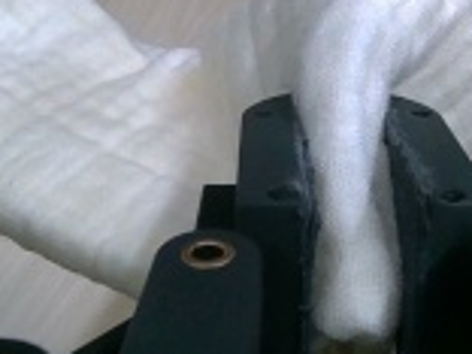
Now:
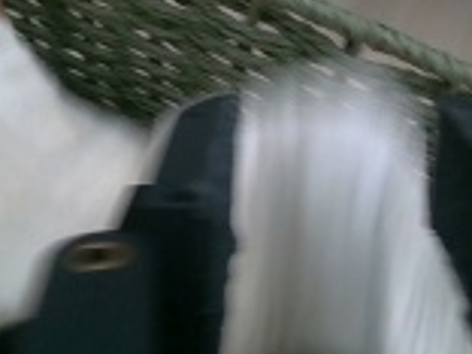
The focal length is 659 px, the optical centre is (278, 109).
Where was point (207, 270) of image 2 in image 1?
on the gripper
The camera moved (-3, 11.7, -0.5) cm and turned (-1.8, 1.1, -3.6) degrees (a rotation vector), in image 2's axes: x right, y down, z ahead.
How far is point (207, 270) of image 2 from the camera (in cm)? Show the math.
In image 1: it moves with the camera, so can't triangulate
Depth by eye ≈ 7.5 cm
